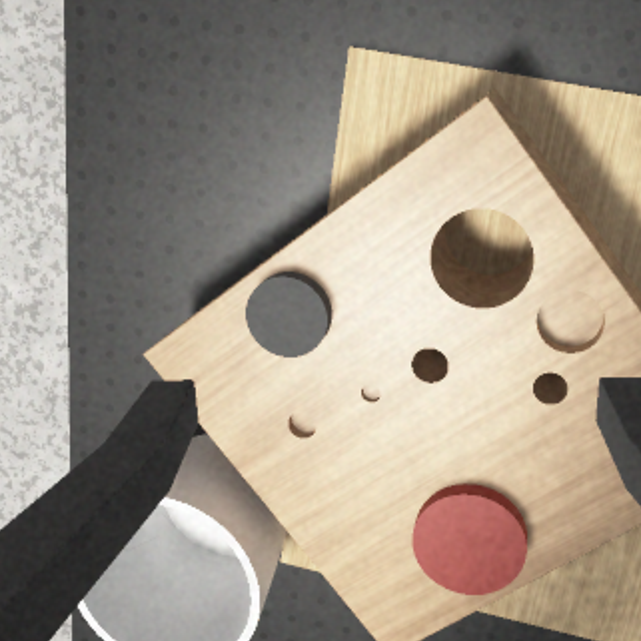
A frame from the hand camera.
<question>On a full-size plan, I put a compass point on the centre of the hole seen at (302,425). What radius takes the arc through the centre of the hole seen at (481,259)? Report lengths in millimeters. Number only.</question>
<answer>111</answer>
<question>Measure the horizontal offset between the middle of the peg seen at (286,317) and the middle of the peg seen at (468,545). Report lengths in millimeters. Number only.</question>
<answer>128</answer>
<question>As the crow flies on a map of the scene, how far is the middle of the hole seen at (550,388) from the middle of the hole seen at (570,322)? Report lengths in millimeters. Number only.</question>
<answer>30</answer>
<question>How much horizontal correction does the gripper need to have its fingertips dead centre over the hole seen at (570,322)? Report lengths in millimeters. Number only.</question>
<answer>59</answer>
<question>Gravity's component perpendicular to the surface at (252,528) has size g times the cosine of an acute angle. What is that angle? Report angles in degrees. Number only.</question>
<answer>84</answer>
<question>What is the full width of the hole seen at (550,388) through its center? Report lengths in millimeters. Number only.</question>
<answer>14</answer>
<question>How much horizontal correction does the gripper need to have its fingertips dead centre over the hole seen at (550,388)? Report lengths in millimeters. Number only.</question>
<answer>81</answer>
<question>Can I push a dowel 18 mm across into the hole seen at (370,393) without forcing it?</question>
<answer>No</answer>
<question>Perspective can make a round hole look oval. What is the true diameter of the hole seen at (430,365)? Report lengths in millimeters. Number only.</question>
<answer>16</answer>
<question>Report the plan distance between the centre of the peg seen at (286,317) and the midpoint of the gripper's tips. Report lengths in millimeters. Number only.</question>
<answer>91</answer>
